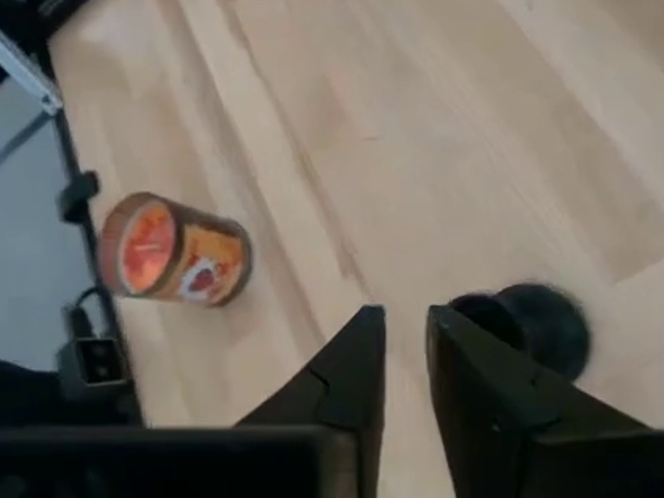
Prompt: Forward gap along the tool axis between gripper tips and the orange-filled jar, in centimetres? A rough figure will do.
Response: About 22 cm

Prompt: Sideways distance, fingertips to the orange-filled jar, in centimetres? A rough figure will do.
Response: 13 cm to the left

